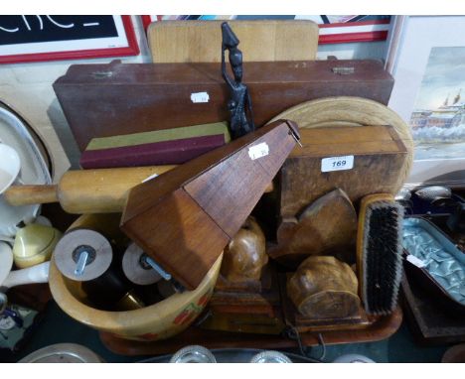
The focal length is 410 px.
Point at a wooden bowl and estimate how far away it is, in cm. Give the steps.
Pixel: (130, 319)
Endpoints: (49, 280), (196, 315)
Size in the image = √((196 - 49)² + (315 - 280)²) = 151 px
Real size ≈ 18.4 cm
Distance from the camera = focal length · real size / size in the image = 410 · 18.4 / 151 = 50.0 cm
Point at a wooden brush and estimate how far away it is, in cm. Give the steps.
Pixel: (380, 252)
Endpoints: (379, 314), (380, 193)
Size in the image = √((380 - 379)² + (314 - 193)²) = 121 px
Real size ≈ 16.7 cm
Distance from the camera = focal length · real size / size in the image = 410 · 16.7 / 121 = 56.6 cm
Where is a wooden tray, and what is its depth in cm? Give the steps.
Pixel: (252, 340)
Endpoints: (106, 346), (398, 325)
Size in the image = √((398 - 106)² + (346 - 325)²) = 293 px
Real size ≈ 42.5 cm
Distance from the camera = focal length · real size / size in the image = 410 · 42.5 / 293 = 59.5 cm
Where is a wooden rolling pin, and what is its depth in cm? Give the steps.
Pixel: (87, 189)
Endpoints: (6, 199), (270, 184)
Size in the image = √((270 - 6)² + (199 - 184)²) = 264 px
Real size ≈ 34.8 cm
Distance from the camera = focal length · real size / size in the image = 410 · 34.8 / 264 = 54.0 cm
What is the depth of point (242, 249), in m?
0.570
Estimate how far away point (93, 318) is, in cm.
49.1
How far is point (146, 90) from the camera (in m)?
0.592
